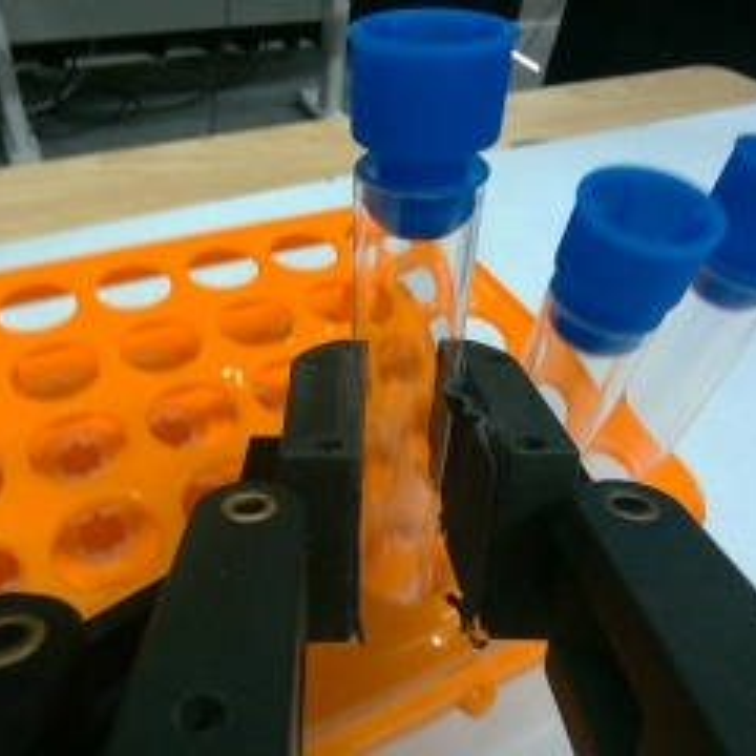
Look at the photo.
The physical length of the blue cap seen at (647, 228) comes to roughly 2 centimeters.
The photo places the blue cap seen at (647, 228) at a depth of 8 centimeters.
